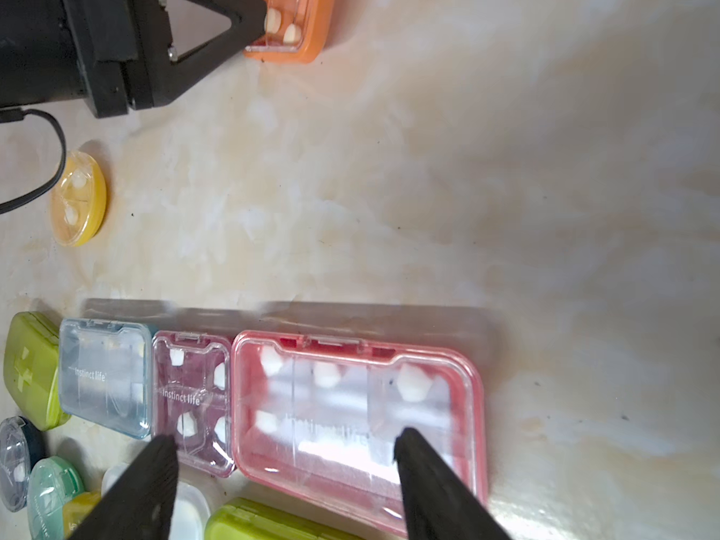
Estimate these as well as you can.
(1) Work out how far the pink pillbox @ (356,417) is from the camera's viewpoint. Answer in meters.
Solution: about 0.164 meters
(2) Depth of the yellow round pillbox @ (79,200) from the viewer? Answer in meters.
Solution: about 0.260 meters
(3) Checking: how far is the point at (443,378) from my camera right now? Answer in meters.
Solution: about 0.153 meters
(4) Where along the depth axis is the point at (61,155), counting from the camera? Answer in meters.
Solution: about 0.298 meters
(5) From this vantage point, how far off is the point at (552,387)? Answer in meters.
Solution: about 0.154 meters
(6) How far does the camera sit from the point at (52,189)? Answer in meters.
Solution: about 0.305 meters
